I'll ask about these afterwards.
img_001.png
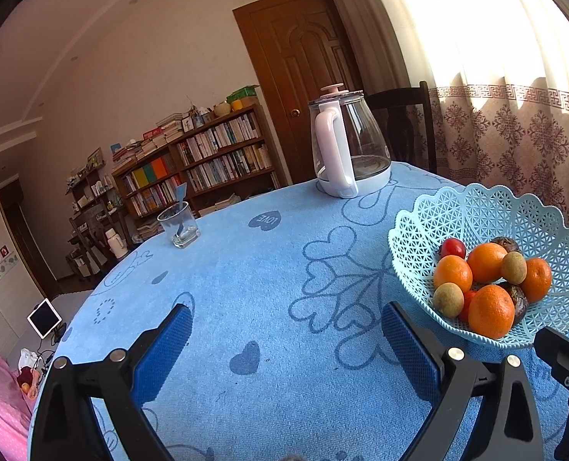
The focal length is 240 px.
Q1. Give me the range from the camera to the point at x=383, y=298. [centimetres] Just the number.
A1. 20.2

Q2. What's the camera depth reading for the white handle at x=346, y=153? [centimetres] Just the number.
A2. 37.1

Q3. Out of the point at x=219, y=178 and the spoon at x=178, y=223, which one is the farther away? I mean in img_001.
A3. point at x=219, y=178

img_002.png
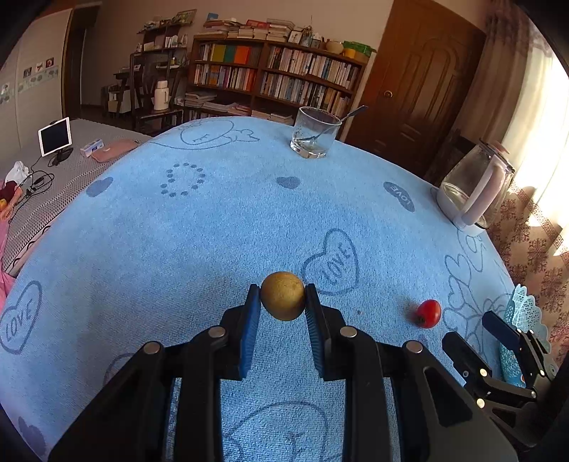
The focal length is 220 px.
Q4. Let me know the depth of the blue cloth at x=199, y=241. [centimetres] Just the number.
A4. 18.1

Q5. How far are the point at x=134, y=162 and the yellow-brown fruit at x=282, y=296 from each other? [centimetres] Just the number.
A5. 25.7

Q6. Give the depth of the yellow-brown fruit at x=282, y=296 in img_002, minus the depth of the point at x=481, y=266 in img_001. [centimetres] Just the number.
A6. -4.0

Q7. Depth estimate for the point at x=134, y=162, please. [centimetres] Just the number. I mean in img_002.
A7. 22.5

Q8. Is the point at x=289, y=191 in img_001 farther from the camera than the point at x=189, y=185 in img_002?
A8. Yes

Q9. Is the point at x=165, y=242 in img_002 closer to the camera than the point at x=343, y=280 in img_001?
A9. Yes

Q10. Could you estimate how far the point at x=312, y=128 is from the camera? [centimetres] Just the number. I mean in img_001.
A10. 42.6

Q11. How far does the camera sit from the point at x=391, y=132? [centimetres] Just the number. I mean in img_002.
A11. 160.5

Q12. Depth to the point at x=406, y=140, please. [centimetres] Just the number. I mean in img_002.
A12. 158.6

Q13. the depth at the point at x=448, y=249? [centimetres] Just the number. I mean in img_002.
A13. 27.3

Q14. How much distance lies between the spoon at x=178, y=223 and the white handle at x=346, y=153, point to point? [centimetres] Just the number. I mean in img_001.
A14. 34.3

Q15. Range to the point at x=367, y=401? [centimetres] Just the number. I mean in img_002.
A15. 4.3

